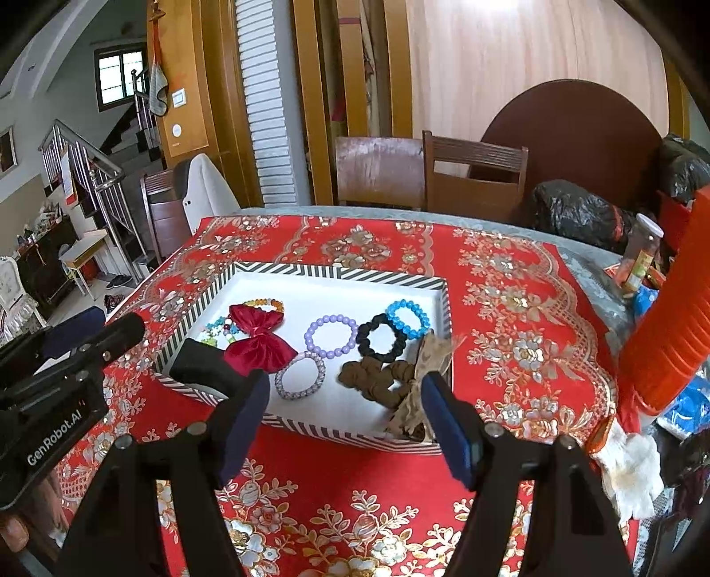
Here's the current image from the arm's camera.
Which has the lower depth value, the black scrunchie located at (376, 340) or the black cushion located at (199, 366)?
The closer one is the black cushion.
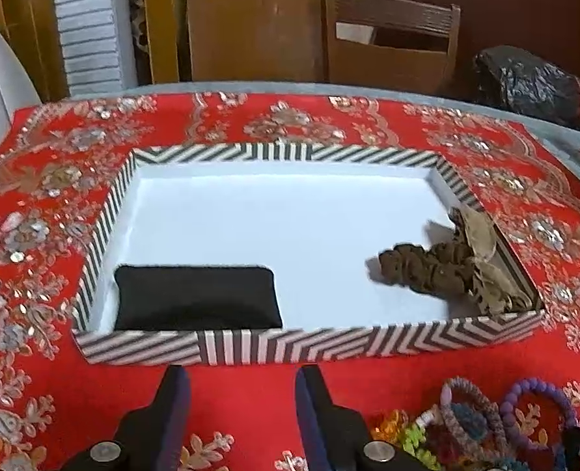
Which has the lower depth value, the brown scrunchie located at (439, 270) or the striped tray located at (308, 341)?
The closer one is the striped tray.
